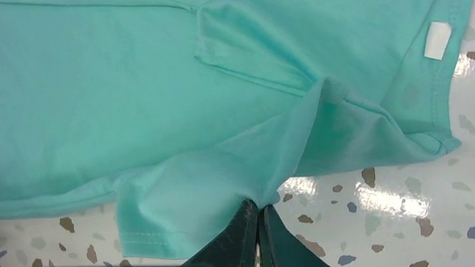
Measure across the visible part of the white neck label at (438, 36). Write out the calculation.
Actual size ≈ 2.7 cm
Endpoints: (431, 58), (443, 22)
Apparent size = √((443 - 431)² + (58 - 22)²) = 38 px
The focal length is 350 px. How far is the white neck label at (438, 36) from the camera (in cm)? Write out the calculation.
Depth = focal length · actual size / apparent size = 350 · 2.7 / 38 = 24.9 cm
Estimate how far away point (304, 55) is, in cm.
27.5
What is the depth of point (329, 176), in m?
0.30
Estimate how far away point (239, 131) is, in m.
0.30
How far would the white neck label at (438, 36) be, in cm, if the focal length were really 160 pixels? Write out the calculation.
Depth = focal length · actual size / apparent size = 160 · 2.7 / 38 = 11.4 cm
